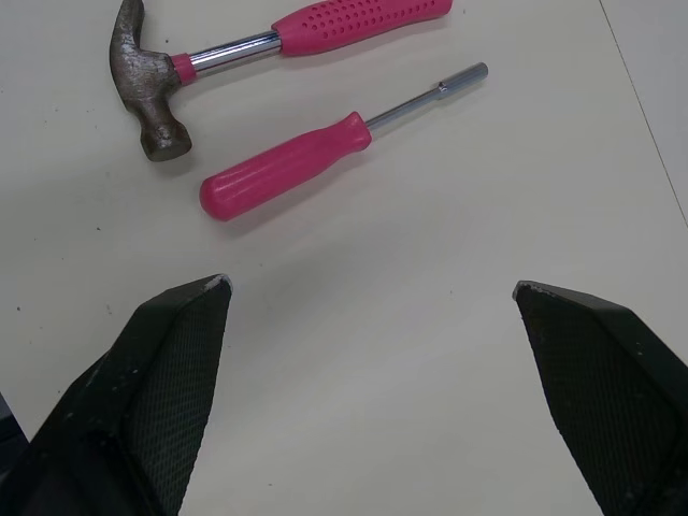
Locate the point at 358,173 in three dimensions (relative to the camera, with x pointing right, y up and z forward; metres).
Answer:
(0.007, 0.044, 0.207)

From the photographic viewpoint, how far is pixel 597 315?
7.2 centimetres

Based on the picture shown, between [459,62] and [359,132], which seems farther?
[459,62]

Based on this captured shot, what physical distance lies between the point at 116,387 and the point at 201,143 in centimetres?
15.2

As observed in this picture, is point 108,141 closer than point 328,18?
Yes

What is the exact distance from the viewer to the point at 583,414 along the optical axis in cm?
7.5

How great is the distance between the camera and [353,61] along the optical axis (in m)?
0.208

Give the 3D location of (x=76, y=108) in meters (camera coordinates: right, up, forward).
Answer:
(-0.111, 0.065, 0.172)

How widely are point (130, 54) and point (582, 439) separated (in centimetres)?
19.7

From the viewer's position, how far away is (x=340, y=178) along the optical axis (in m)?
0.204

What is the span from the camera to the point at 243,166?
7.14 inches

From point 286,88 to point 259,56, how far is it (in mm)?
18

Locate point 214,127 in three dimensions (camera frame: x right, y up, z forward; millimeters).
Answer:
(-59, 62, 190)

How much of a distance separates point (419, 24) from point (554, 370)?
0.204 m

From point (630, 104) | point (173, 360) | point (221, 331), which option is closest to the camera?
point (173, 360)

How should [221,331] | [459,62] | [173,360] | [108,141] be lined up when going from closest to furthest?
[173,360]
[221,331]
[108,141]
[459,62]

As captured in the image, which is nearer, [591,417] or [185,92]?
[591,417]

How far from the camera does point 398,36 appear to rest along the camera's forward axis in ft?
0.715

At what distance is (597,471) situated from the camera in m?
0.071

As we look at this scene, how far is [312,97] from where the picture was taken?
8.02 inches

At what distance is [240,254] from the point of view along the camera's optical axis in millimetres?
190

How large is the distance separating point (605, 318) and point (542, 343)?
0.070 ft

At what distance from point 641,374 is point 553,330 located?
2.5 centimetres
